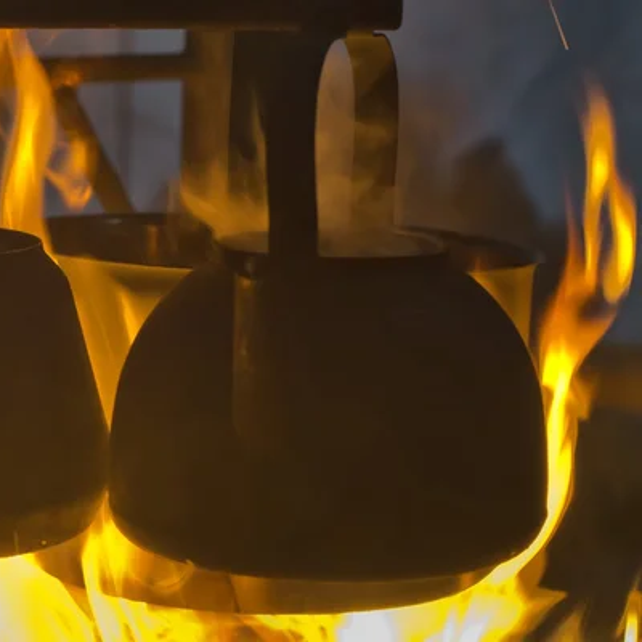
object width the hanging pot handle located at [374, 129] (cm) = 2
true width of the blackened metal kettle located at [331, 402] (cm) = 20
